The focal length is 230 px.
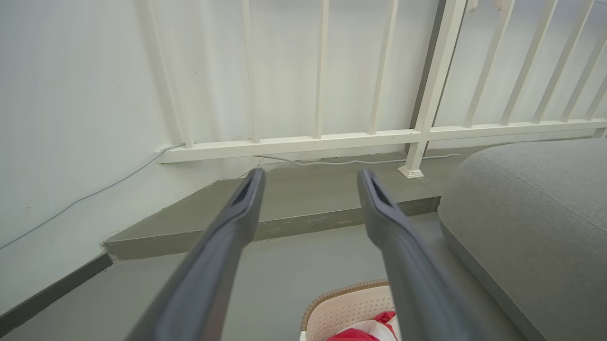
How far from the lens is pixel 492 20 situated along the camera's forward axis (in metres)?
0.831

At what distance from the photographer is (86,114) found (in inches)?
18.84

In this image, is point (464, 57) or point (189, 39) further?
point (464, 57)

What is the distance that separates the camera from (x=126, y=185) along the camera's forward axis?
0.596 metres

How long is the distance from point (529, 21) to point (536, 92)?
31.1cm

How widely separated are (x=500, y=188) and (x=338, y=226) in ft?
1.430

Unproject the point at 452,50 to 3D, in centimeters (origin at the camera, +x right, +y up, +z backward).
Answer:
(46.0, 34.9, -70.2)

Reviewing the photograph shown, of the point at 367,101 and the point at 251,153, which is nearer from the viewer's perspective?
the point at 251,153

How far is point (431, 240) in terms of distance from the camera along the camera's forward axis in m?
0.705

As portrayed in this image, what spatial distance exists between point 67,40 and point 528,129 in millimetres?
1477

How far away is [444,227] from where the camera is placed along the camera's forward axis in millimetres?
646

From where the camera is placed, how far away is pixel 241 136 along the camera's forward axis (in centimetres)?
90.4

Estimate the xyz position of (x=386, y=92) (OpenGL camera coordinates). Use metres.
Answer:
(0.360, 0.309, -1.004)

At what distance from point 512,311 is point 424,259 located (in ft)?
2.082

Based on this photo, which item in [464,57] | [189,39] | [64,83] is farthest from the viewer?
[464,57]

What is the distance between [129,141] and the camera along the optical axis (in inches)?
22.45

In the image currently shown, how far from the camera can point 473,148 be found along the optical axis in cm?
112.7

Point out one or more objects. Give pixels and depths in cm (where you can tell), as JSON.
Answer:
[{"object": "cable", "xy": [113, 184]}, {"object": "white railing", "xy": [331, 137], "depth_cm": 76.2}]
